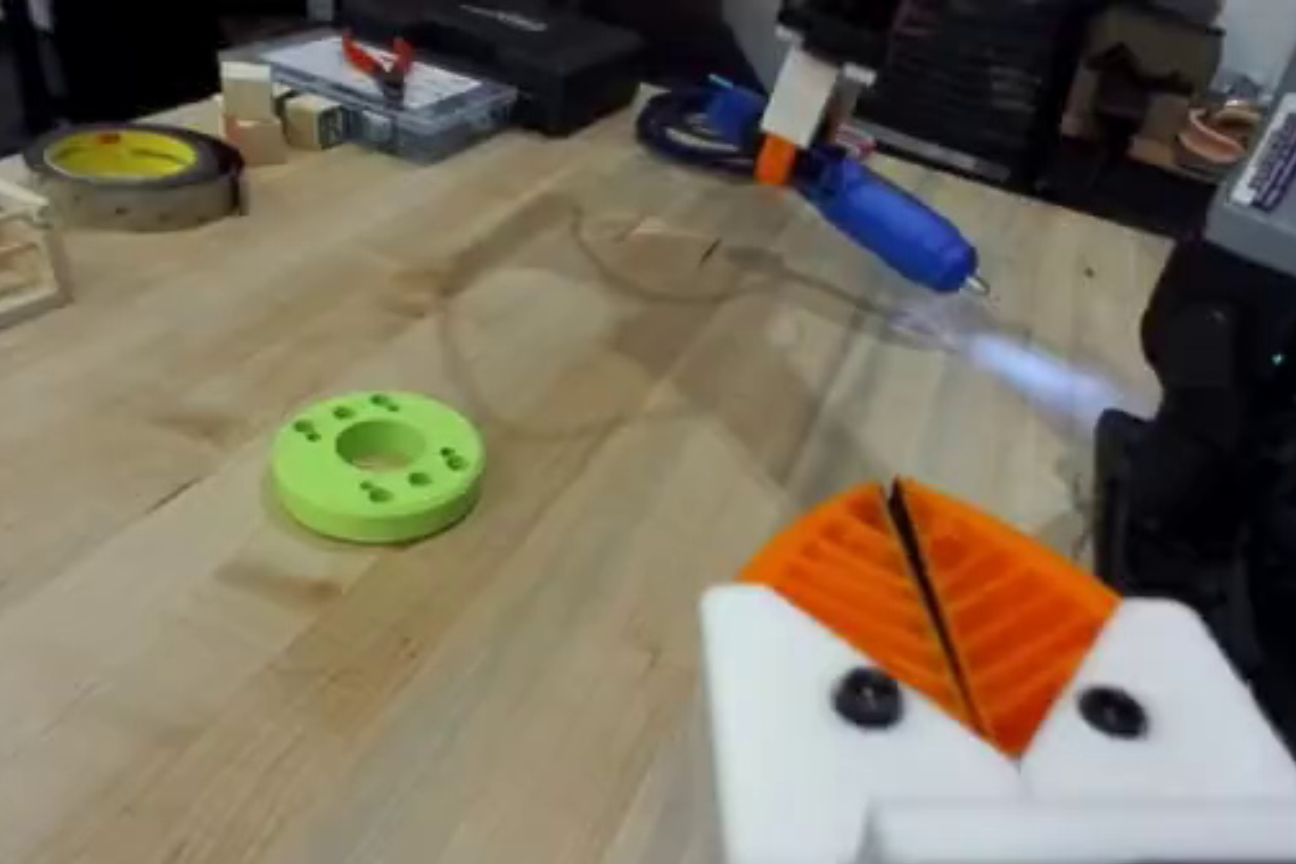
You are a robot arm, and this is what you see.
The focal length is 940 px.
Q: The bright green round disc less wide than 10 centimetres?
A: yes
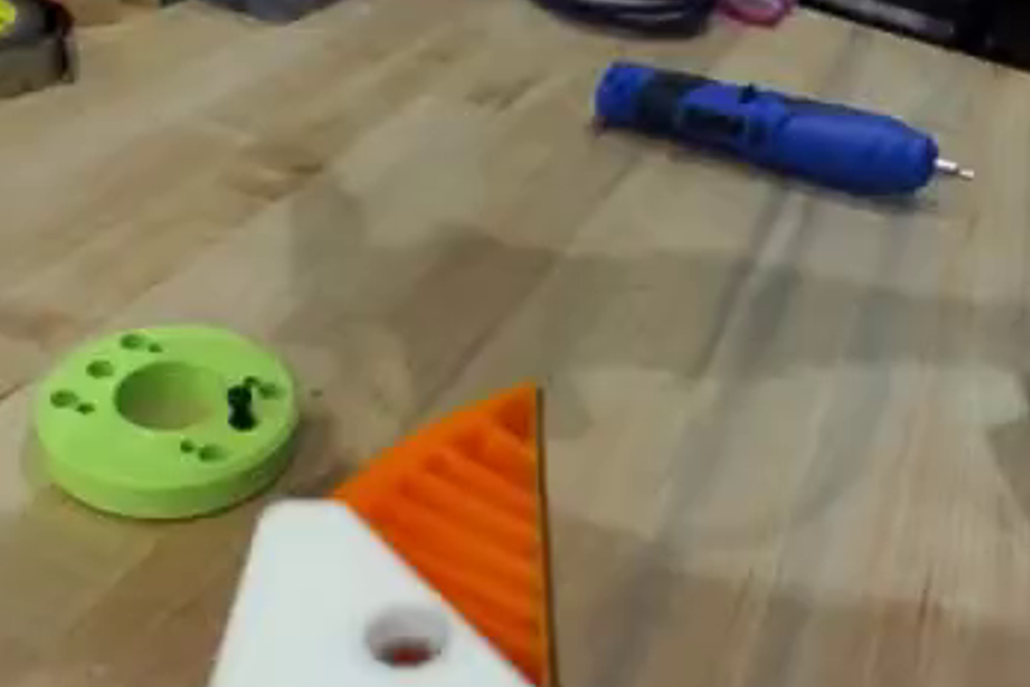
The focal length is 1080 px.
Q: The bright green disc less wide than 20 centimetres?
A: yes
